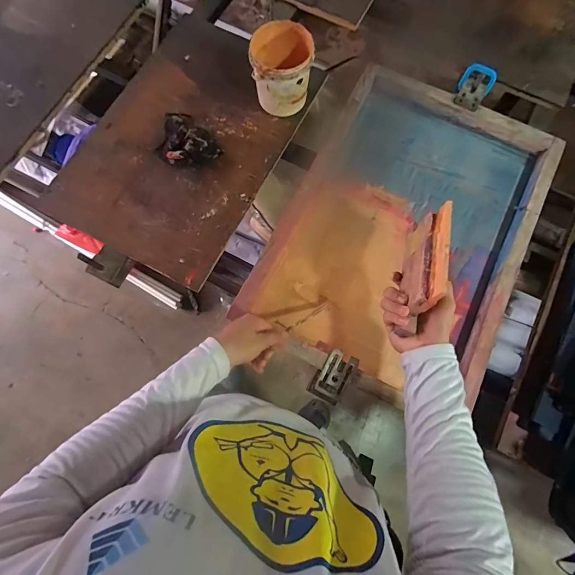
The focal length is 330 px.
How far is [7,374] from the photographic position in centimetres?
147.0

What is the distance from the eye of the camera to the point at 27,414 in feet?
4.98

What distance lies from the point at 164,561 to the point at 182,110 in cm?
81.8

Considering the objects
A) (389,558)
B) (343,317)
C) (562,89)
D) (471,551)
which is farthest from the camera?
(562,89)

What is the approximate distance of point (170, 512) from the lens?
223mm

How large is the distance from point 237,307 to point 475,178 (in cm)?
57.6

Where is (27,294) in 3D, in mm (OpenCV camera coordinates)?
(-1336, 38, 1697)

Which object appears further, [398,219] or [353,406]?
[353,406]

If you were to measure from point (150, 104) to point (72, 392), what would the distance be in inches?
55.36

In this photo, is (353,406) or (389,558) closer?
(389,558)

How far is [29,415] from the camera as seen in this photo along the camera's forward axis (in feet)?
4.98

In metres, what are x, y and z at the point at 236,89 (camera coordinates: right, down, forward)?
(-0.115, -0.452, 0.753)

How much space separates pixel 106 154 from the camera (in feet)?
2.37

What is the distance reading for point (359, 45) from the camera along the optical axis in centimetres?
201.6

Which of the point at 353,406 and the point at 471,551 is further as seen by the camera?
the point at 353,406

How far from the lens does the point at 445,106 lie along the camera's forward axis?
73.9cm

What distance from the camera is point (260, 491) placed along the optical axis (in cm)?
30.0

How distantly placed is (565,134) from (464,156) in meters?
1.65

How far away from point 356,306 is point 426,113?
1.578ft

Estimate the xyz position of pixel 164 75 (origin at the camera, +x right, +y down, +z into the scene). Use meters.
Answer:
(-0.292, -0.501, 0.782)

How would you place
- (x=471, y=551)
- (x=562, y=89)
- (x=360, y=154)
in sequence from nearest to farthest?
(x=471, y=551) < (x=360, y=154) < (x=562, y=89)

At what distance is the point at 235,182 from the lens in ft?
2.32

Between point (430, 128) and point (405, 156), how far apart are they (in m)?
0.09
